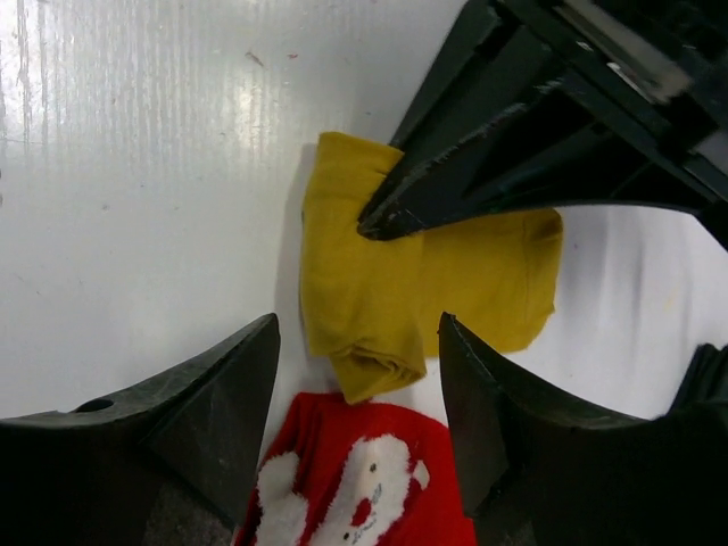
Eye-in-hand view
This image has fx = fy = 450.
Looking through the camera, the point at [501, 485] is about 0.073 metres away.
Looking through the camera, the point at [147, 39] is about 0.146 metres away.
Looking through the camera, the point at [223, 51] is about 0.157 metres away.
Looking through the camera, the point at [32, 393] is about 0.141 metres away.
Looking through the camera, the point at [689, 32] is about 0.093 metres away.
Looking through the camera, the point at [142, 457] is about 0.064 metres away.
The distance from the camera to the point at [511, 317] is 0.211 metres.
